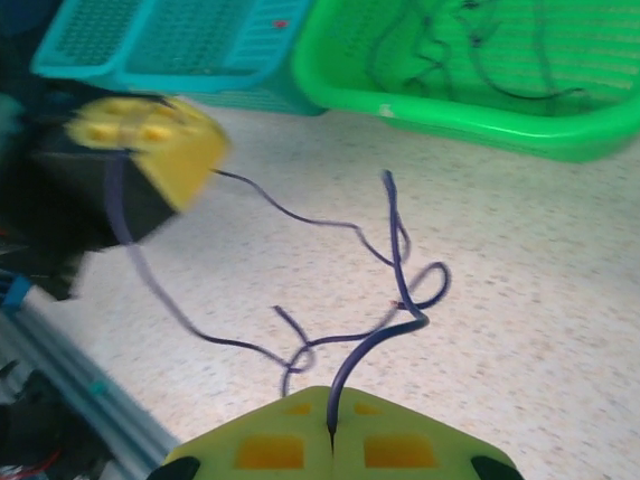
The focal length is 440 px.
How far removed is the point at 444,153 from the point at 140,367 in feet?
1.210

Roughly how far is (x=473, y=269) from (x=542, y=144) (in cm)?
11.2

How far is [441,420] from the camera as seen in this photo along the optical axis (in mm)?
286

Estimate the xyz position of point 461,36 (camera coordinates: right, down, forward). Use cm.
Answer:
(12.3, -17.6, 37.7)

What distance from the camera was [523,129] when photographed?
223 millimetres

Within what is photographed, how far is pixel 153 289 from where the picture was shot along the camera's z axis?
49.1 centimetres

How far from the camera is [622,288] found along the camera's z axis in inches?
10.11

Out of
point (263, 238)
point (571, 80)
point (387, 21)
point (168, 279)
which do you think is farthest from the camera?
point (168, 279)

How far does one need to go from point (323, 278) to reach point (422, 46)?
22.7 cm

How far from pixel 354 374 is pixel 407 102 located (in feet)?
0.648

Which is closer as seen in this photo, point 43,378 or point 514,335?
point 514,335

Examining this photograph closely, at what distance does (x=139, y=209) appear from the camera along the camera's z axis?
0.200m

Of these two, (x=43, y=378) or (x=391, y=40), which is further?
(x=43, y=378)

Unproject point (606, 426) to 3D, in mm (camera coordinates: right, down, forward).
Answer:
(161, 105, 238)

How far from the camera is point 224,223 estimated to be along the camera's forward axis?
466 millimetres

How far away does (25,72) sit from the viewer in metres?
0.661

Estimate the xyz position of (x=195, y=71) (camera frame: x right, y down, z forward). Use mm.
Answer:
(-153, -207, 539)

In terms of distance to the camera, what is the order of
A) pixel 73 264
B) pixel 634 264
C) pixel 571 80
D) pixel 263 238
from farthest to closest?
pixel 263 238
pixel 571 80
pixel 634 264
pixel 73 264

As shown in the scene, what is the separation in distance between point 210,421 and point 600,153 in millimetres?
368

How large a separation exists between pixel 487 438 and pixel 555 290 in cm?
10.3

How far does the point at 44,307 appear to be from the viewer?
1.995 feet

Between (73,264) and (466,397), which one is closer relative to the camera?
(73,264)

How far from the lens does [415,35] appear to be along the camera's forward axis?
397 millimetres
